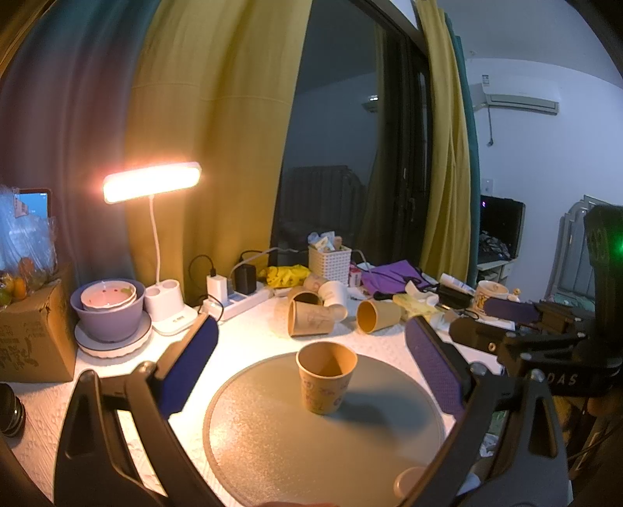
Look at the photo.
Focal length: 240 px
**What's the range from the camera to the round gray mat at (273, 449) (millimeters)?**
201 millimeters

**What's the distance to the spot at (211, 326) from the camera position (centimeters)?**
10.5 centimeters

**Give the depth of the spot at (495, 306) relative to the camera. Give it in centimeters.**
17.1 centimeters

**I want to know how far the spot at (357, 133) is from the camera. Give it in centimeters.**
118.1 centimeters

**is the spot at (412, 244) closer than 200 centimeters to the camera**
yes

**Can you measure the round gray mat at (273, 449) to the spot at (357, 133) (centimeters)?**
135.3 centimeters

